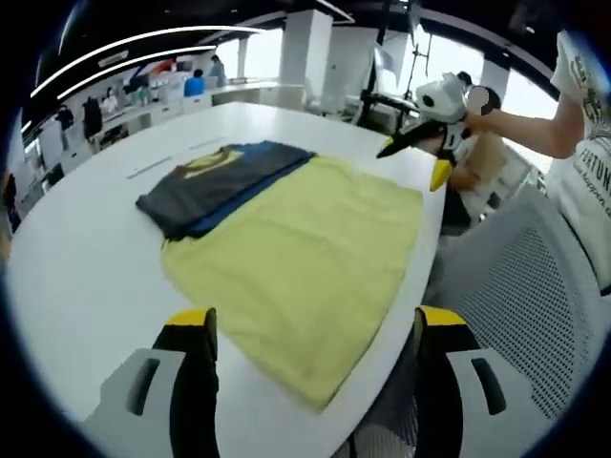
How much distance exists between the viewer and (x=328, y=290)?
0.192 m

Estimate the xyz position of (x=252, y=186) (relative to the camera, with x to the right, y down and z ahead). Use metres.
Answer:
(-0.098, -0.063, 0.309)

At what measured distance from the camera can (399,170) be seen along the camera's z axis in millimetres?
431

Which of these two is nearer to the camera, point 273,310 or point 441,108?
point 273,310

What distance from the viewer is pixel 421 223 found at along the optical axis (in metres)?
0.288

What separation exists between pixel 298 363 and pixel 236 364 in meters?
0.052

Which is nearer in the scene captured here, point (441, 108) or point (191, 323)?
point (191, 323)

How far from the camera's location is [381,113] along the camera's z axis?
1.872 m

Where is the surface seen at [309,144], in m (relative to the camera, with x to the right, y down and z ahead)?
(-0.010, -0.205, 0.481)

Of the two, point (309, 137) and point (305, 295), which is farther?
point (309, 137)

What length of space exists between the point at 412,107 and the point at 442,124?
1.767ft

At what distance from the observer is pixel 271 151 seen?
1.337ft

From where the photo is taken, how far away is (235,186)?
0.300 metres

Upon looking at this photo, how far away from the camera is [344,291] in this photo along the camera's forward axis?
0.630 feet

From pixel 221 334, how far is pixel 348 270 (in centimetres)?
14.4

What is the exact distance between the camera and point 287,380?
0.125 metres

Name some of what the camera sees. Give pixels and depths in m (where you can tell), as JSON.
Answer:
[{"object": "white lettered shirt", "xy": [582, 143]}, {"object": "pale yellow template sheet", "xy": [305, 258], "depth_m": 0.220}, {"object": "white table", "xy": [76, 267]}, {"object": "grey mesh chair", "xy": [516, 286]}]

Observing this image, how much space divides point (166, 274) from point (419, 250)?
315 millimetres
